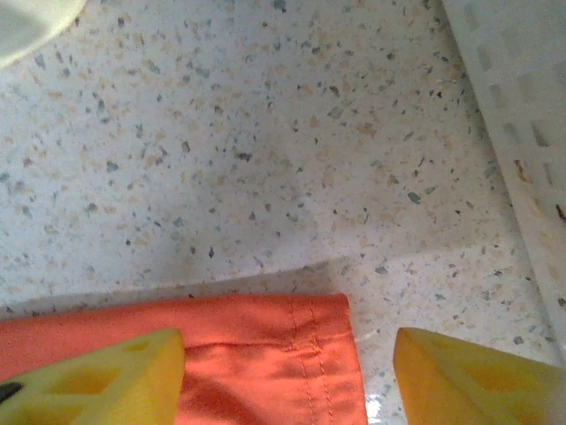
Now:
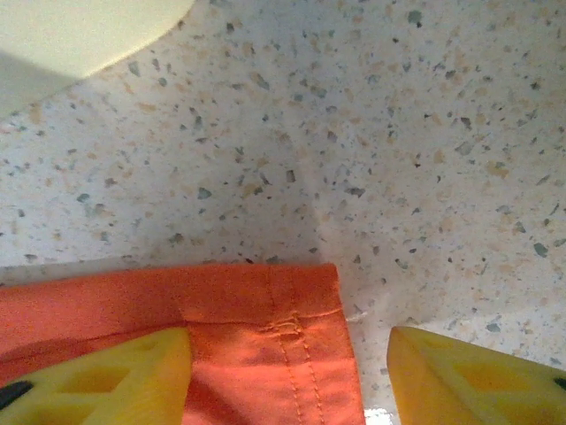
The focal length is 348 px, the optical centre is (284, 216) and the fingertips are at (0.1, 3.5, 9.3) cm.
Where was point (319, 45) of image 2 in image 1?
[199, 33]
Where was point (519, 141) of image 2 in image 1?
[383, 104]
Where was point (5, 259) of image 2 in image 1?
out of view
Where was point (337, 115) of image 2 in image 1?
[221, 91]
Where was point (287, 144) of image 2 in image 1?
[180, 119]
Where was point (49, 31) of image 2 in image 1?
out of view
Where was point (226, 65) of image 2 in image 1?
[121, 55]
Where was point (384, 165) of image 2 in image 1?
[266, 131]
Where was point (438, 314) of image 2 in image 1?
[330, 261]
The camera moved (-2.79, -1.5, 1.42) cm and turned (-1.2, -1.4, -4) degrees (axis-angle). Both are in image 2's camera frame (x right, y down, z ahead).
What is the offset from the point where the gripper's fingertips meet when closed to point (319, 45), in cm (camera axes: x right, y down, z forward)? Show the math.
In image 1: (199, 33)
Lens distortion: small
Without the rotation = (199, 33) rotated by (1.2, 1.4, 4) degrees = (220, 19)
Parallax in x = 220 − 319 = -99 px
Pixels from centre = 220 − 284 = -64 px
Depth = (focal length × move right − pixels from centre × move ahead) ÷ parallax = (348 × (-2.79) − (-64) × 1.42) ÷ (-99) = (-970.92 − (-90.88)) ÷ (-99) = -880.04 ÷ (-99) = 8.9 cm
Right of the camera = (x − centre x) × depth ÷ focal length = (319 − 284) × 8.9 ÷ 348 = 0.9 cm
Down from the camera = (y − centre y) × depth ÷ focal length = (45 − 216) × 8.9 ÷ 348 = -4.4 cm
From the fingertips = (right, down, depth) − fingertips = (0.9, -4.4, 8.9) − (0.1, 3.5, 9.3) = (0.8, -7.9, -0.4) cm
Between the fingers? no
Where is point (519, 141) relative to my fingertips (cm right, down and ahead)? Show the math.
In image 1: (383, 104)
Lens distortion: small
Without the rotation = (383, 104) rotated by (1.2, 1.4, 4) degrees = (401, 103)
Parallax in x = 401 − 519 = -118 px
Pixels from centre = 401 − 284 = 117 px
Depth = (focal length × move right − pixels from centre × move ahead) ÷ parallax = (348 × (-2.79) − 117 × 1.42) ÷ (-118) = (-970.92 − 166.14) ÷ (-118) = -1137.06 ÷ (-118) = 9.6 cm
Right of the camera = (x − centre x) × depth ÷ focal length = (519 − 284) × 9.6 ÷ 348 = 6.5 cm
Down from the camera = (y − centre y) × depth ÷ focal length = (141 − 216) × 9.6 ÷ 348 = -2.1 cm
From the fingertips = (right, down, depth) − fingertips = (6.5, -2.1, 9.6) − (0.1, 3.5, 9.3) = (6.4, -5.6, 0.3) cm
Between the fingers? no
